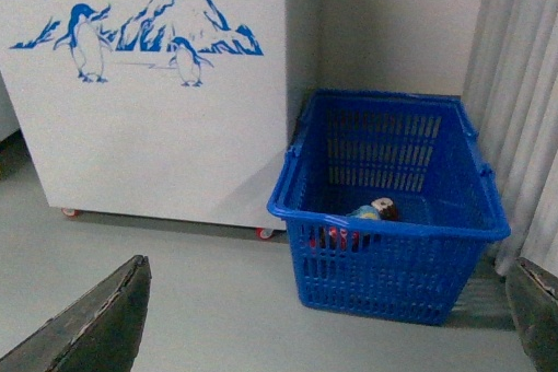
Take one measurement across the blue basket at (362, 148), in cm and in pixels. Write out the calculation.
Real size ≈ 33.0 cm
Opposite edges: (272, 197), (504, 216)
Size in pixels = √((504 − 272)² + (216 − 197)²) = 233 px
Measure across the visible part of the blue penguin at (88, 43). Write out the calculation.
Real size ≈ 8.9 cm
Opposite edges: (59, 38), (111, 47)
Size in pixels = √((111 − 59)² + (47 − 38)²) = 53 px
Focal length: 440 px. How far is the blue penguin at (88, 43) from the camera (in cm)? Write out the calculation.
Distance from the camera = focal length × real size ÷ size in pixels = 440 × 8.9 ÷ 53 = 73.9 cm
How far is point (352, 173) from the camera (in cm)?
102.6
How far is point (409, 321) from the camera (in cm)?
75.2
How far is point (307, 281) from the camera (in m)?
0.74
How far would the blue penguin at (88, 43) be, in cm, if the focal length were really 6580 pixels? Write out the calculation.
Distance from the camera = focal length × real size ÷ size in pixels = 6580 × 8.9 ÷ 53 = 1104.9 cm
